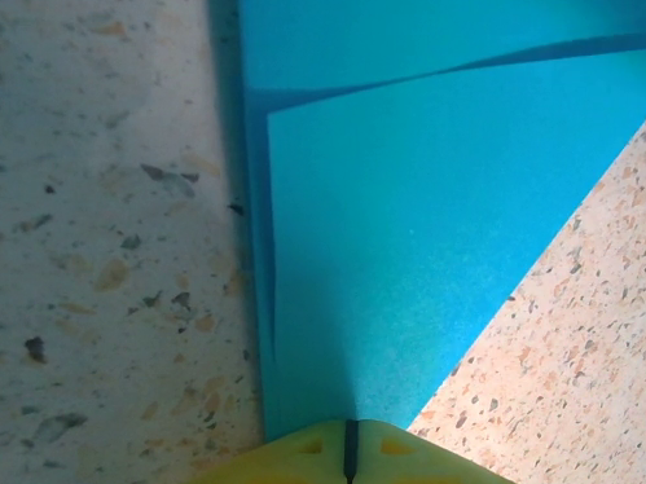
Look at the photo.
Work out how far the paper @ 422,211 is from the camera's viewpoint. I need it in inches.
roughly 3.2 inches
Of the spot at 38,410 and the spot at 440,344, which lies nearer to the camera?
the spot at 38,410
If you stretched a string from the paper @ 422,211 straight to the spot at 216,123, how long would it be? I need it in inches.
roughly 1.4 inches
